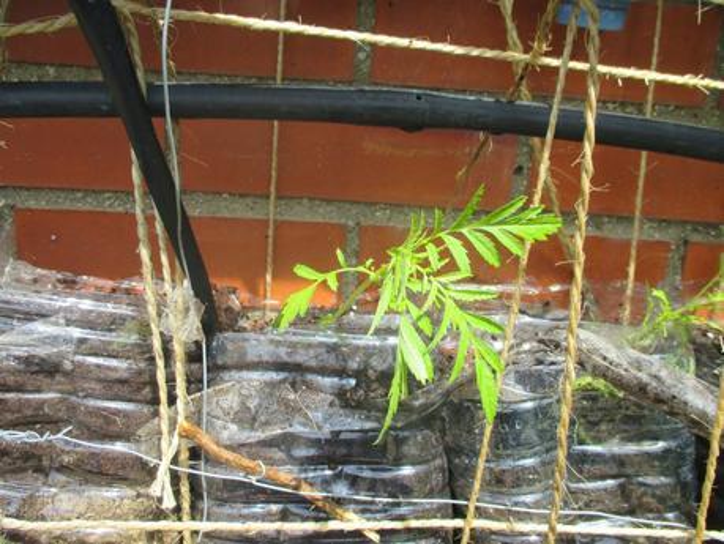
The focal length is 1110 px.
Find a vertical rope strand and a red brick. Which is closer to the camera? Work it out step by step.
Vertical rope strand: at (147, 260), depth ≈ 67.6 cm
Red brick: at (215, 245), depth ≈ 87.1 cm
Depths: 67.6 < 87.1
Answer: vertical rope strand
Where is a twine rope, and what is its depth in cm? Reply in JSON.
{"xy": [175, 322], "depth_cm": 69.6}
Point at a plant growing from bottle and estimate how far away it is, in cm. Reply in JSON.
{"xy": [434, 290], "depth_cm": 65.5}
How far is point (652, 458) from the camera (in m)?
0.779
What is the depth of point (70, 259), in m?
0.872
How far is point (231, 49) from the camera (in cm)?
82.9
